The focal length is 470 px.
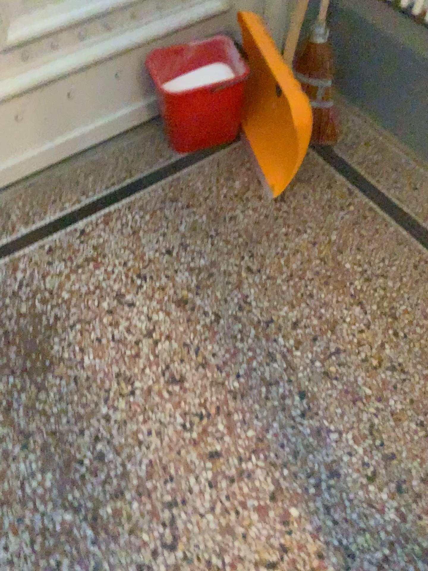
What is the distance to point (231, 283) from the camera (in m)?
1.38

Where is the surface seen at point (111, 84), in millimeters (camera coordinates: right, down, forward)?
(-335, -643, 1557)

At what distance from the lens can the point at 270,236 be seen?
1469mm

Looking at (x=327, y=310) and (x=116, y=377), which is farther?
(x=327, y=310)

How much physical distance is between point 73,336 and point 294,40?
1070mm

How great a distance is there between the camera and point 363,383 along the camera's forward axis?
1.21 m

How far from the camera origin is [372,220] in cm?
149

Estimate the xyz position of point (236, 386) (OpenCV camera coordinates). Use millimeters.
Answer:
(60, 273, 1212)

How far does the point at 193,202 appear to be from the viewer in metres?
1.55

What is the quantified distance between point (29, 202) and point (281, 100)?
0.89 meters

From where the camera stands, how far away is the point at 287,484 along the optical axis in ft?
3.56

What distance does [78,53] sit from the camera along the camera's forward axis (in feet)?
4.61

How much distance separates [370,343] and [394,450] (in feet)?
0.91

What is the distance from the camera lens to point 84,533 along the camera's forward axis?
1.04 m

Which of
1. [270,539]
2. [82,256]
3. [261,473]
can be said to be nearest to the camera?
[270,539]

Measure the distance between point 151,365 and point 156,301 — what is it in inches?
7.8

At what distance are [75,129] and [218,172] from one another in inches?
19.7

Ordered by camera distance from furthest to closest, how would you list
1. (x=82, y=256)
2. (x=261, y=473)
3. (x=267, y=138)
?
(x=267, y=138) → (x=82, y=256) → (x=261, y=473)

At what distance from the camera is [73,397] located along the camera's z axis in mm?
1210

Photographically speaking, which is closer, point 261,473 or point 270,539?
point 270,539

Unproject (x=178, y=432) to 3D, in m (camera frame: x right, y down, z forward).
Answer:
(-0.08, 0.37, 1.15)

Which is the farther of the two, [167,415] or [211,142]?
[211,142]

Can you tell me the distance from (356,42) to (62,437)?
1.54 m
